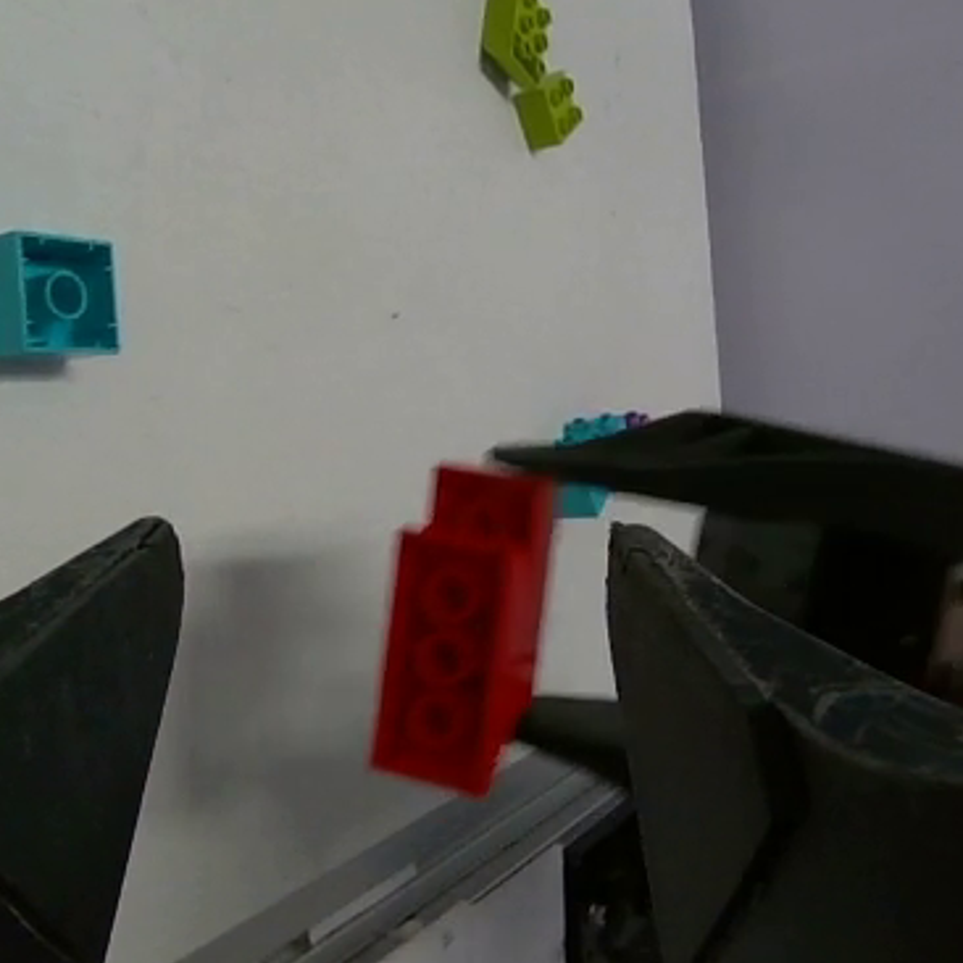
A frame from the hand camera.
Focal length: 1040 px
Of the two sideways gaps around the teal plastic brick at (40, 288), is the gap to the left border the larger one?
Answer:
No.
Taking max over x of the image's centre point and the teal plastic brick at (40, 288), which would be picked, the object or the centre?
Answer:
The centre.
